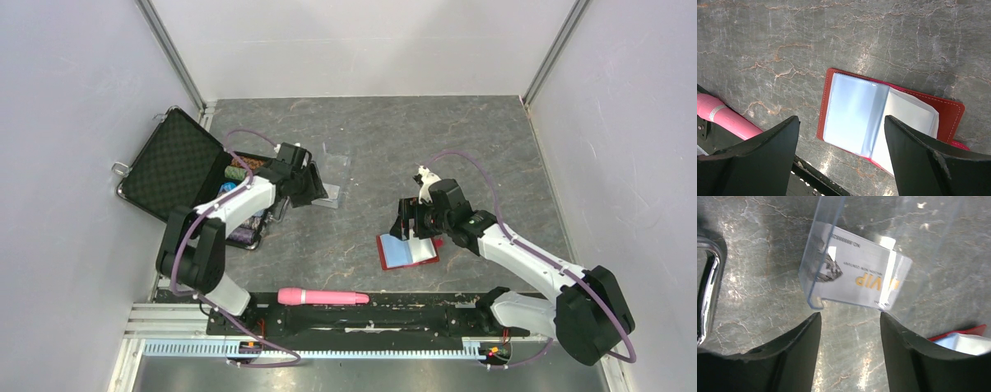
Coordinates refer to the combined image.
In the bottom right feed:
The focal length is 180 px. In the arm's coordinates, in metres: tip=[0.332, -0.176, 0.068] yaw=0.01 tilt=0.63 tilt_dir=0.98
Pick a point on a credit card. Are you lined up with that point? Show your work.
Credit card: pixel (860, 271)
Where the gripper would land if lowered straight down: (831, 294)
Gap right in the image ≈ 0.011 m
Gap up in the image ≈ 0.036 m
Image right, in the arm's axes = (cos(yaw), sin(yaw)) = (cos(0.01), sin(0.01)) = (1.000, 0.010)
Image up, in the arm's axes = (-sin(yaw), cos(yaw)) = (-0.010, 1.000)
Move = gap right · image right + gap up · image up = 0.011 · (1.000, 0.010) + 0.036 · (-0.010, 1.000) = (0.011, 0.036) m
Target = tip + move = (0.332, -0.176) + (0.011, 0.036) = (0.343, -0.140) m
Length of the move = √(0.011² + 0.036²) = 0.038 m
Lined up (within 0.02 m)? 0.038 ≥ 0.02, so no
